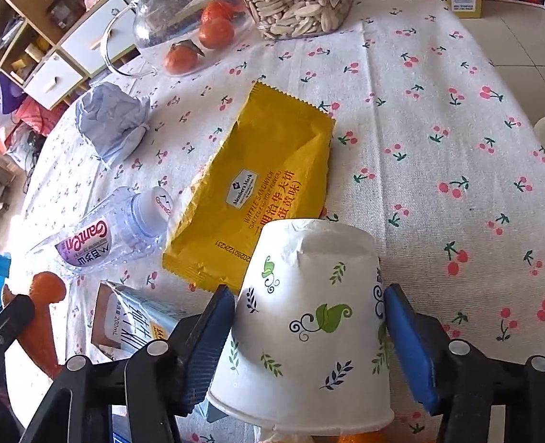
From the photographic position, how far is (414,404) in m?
0.113

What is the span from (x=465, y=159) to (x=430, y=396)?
14.1 centimetres

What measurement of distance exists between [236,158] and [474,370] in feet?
0.525

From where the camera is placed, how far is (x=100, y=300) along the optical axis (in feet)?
0.607

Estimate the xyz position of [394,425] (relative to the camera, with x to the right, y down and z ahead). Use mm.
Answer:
(57, 103, 113)

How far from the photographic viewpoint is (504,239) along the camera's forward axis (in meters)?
0.123

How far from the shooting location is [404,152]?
16.2 cm

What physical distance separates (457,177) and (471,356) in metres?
0.116

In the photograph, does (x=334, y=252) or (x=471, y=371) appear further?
(x=334, y=252)

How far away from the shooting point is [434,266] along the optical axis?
0.441 ft

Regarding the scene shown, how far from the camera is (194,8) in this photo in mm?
235

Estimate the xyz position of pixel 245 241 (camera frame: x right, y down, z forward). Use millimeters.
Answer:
(-15, 11, 166)

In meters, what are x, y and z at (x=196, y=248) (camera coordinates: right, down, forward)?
(-0.044, 0.015, 0.167)

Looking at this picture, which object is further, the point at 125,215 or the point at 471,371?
the point at 125,215

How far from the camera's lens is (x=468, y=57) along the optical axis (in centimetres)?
17.0

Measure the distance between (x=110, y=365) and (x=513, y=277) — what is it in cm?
18.3

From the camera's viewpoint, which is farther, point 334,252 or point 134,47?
point 134,47

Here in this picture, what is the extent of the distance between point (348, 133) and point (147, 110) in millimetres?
218

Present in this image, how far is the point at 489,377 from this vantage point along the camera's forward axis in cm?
5.4

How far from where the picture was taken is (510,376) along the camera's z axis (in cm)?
5.5

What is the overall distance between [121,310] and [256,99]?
0.165m

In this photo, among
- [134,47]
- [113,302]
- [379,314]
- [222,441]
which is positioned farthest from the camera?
[134,47]

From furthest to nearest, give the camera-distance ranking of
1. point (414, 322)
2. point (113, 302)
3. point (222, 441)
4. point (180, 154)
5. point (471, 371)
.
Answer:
point (180, 154) → point (113, 302) → point (222, 441) → point (414, 322) → point (471, 371)
